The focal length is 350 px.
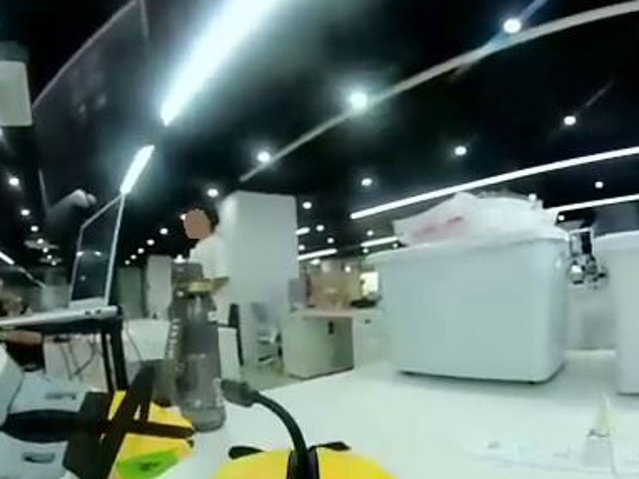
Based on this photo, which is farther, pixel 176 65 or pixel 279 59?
pixel 279 59

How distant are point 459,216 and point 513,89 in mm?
3373

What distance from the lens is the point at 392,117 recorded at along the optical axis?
3.85 meters

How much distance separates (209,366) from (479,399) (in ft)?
1.42

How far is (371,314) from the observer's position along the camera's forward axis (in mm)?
3253

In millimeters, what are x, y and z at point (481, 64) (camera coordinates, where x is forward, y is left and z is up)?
(2800, -1512, 1701)

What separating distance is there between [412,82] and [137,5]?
2.74 m

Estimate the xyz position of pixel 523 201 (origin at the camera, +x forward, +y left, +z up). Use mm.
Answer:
(643, -419, 90)

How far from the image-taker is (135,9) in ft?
1.89

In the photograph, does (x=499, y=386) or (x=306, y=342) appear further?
(x=306, y=342)

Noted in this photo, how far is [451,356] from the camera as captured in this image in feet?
2.12

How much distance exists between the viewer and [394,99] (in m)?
3.50

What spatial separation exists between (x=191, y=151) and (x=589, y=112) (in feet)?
16.33

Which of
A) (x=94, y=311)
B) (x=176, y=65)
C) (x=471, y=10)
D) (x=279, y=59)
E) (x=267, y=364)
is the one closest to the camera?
(x=94, y=311)

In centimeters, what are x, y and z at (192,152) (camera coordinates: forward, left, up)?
(429.6, 163.1, 115.9)

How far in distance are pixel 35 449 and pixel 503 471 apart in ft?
1.26

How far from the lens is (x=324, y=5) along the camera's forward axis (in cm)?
225.8

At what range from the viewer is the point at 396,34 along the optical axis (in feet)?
8.30

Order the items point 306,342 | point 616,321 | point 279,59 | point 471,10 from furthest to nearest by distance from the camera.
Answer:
point 306,342
point 279,59
point 471,10
point 616,321

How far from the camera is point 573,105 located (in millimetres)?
3069

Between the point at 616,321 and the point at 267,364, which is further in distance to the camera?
the point at 267,364

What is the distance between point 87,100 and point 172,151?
150.38 inches

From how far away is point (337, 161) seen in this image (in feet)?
16.11
